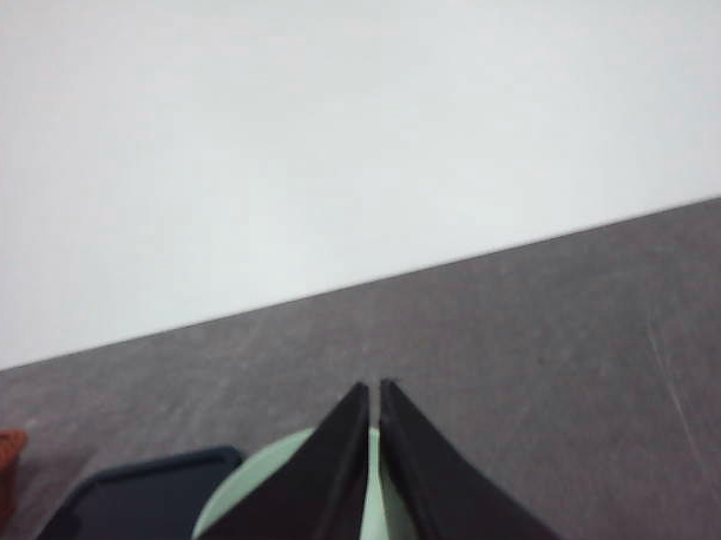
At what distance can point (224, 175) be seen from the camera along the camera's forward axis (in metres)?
0.722

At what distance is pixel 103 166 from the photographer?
2.399ft

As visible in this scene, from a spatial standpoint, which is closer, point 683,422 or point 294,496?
point 294,496

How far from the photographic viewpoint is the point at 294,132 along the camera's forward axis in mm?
694

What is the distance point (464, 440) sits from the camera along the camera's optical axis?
16.00 inches

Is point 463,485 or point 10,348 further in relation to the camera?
point 10,348

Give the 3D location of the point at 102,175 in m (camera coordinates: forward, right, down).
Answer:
(0.736, -0.350, -0.129)

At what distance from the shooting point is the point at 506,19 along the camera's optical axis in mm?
626

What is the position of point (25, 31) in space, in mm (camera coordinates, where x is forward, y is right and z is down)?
(673, -416, -297)

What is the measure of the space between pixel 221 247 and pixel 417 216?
28.0 cm

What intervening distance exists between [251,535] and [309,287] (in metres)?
0.709

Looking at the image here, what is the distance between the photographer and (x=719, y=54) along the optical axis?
0.621 m

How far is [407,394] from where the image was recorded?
0.483 metres

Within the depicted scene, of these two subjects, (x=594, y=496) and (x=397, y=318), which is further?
(x=397, y=318)

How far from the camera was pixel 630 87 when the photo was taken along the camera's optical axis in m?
0.642

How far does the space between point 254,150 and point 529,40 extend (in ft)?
1.201

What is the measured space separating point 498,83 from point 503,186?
13.0 centimetres

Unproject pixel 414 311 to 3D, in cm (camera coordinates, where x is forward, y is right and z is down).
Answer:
(63.6, 6.5, 5.0)

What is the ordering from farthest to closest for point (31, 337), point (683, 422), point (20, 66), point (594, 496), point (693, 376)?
point (31, 337)
point (20, 66)
point (693, 376)
point (683, 422)
point (594, 496)

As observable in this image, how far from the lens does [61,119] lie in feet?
2.335

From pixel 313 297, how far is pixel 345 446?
2.238ft

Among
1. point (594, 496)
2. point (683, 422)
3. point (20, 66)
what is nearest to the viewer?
point (594, 496)

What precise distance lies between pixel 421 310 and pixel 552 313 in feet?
0.504
